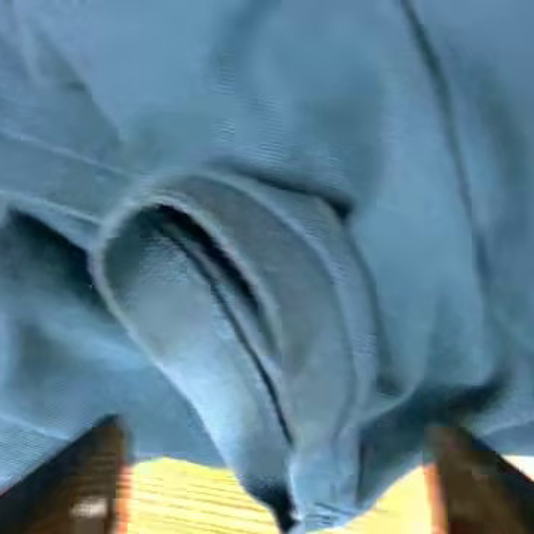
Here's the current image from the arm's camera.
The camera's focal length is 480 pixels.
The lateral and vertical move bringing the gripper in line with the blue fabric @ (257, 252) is 0.7 centimetres left and 1.3 centimetres up.
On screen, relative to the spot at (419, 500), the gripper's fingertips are higher.
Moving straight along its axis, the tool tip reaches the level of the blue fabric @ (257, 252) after 5.9 centimetres.
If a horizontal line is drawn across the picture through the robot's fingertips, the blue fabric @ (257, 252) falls above it.
